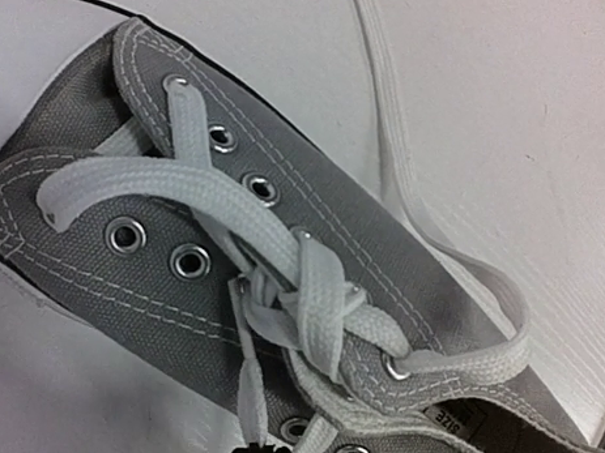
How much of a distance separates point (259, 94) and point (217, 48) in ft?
0.08

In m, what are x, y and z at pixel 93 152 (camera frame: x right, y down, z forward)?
(-0.046, -0.017, 0.091)

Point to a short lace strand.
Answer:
[247, 388]

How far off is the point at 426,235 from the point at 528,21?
159mm

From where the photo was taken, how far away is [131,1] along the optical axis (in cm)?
14.5

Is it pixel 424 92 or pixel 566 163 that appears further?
pixel 566 163

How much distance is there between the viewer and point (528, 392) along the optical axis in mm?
113

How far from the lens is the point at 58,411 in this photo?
0.12m

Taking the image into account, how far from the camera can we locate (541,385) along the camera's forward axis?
123 mm

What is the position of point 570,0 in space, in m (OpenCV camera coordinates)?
(0.189, -0.156, 0.245)

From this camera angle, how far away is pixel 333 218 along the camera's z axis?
0.11 metres

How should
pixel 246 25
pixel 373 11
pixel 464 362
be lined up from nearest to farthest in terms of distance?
pixel 464 362 < pixel 246 25 < pixel 373 11

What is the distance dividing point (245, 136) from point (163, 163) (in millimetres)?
31

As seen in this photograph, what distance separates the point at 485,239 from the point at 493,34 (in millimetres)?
111

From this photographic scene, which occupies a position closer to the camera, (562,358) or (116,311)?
(116,311)

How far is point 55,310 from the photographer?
0.12 metres

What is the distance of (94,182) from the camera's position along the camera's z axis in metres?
0.08

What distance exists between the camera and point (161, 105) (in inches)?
3.83
